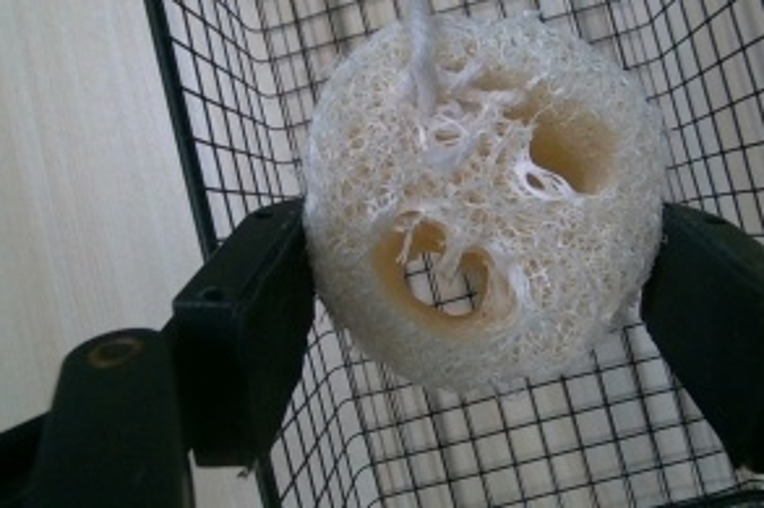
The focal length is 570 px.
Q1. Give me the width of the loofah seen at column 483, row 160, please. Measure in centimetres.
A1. 5.4 cm wide.

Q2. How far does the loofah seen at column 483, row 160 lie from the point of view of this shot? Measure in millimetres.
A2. 84 mm, roughly.

